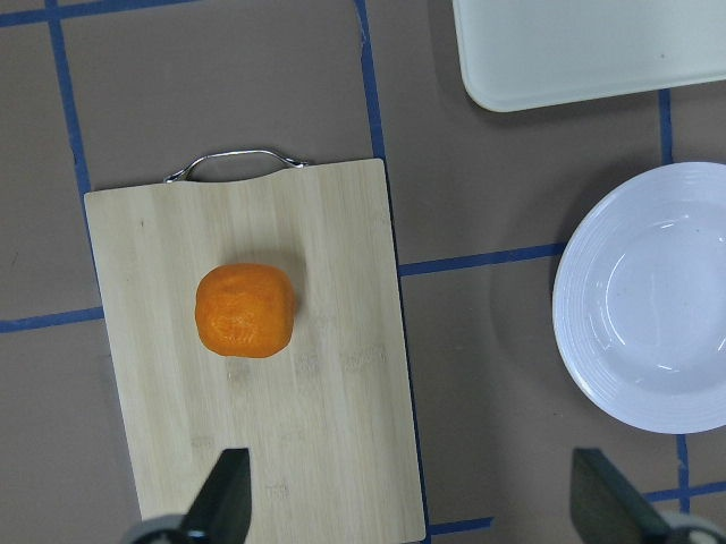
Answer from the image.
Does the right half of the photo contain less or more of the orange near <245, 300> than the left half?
Less

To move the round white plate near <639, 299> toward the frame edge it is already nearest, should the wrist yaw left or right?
Left

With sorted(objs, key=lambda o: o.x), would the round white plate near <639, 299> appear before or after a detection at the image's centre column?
After

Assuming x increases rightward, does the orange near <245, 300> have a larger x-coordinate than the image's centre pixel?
No

